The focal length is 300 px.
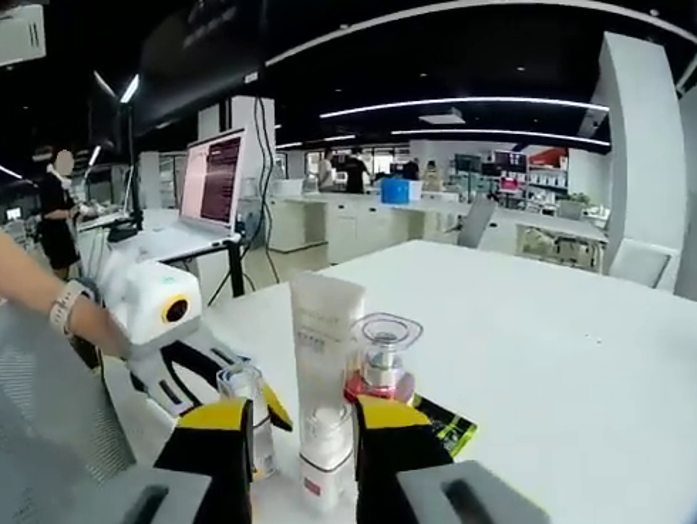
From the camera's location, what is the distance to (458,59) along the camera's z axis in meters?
2.963

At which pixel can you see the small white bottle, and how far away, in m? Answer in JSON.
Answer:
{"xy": [326, 444], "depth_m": 0.151}

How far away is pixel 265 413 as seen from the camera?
195 millimetres

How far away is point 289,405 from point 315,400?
13.9 cm

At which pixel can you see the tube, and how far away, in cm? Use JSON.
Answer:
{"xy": [326, 338], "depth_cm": 18.8}

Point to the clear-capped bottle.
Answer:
(262,446)

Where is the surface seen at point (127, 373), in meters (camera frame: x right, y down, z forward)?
(-0.311, 0.163, 0.322)

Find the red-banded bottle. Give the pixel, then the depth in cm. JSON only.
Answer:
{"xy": [381, 352], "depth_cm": 15.9}

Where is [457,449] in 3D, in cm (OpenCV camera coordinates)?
(11.6, 18.3, 24.4)

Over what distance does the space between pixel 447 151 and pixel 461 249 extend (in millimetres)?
4993

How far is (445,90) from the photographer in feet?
13.293

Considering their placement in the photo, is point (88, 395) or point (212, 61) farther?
point (212, 61)

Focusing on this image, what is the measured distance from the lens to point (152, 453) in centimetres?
20.7

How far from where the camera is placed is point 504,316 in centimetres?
53.2

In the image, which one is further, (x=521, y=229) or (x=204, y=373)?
(x=521, y=229)

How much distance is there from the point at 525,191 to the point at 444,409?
203.45 inches

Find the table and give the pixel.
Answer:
(564, 395)

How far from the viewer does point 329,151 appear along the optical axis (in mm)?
5362

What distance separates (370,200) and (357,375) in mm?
3189

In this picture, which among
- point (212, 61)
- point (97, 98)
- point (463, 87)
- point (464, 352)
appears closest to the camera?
point (464, 352)

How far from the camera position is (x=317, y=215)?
13.207 feet

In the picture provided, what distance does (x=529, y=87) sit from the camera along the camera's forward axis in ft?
10.507
